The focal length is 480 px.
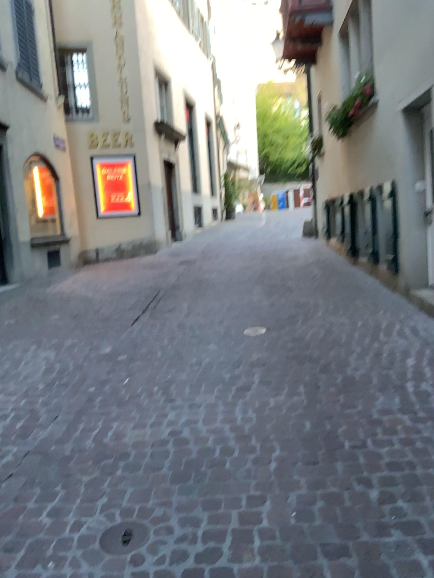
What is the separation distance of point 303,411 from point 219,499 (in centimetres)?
89

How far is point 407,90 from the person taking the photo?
4547mm

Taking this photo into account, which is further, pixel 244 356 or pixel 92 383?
pixel 244 356

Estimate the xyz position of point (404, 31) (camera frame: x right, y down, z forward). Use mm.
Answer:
(1731, -2307, 4445)

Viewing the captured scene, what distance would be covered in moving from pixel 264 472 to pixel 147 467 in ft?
1.91

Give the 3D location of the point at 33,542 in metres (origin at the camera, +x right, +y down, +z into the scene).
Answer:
(-0.72, 1.02, 1.90)

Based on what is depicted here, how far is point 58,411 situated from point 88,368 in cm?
66

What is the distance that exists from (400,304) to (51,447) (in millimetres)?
3348

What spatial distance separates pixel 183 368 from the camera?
3.70 metres

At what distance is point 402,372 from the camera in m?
3.19

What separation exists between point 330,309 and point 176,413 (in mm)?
2231

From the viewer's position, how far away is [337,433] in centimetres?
254

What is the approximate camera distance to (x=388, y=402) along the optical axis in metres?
2.81

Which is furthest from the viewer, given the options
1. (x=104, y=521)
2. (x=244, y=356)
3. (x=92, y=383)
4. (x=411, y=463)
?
(x=244, y=356)

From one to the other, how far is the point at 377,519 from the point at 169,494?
0.88 metres

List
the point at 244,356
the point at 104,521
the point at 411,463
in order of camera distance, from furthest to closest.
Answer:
the point at 244,356
the point at 411,463
the point at 104,521

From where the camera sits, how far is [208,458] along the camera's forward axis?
2432 millimetres

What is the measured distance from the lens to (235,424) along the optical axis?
8.99 ft

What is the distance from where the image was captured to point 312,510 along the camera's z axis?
1966 mm

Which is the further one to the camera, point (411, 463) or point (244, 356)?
point (244, 356)

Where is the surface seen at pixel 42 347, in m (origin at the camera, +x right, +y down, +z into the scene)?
(-1.46, 0.55, 4.10)

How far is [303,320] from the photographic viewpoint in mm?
4492
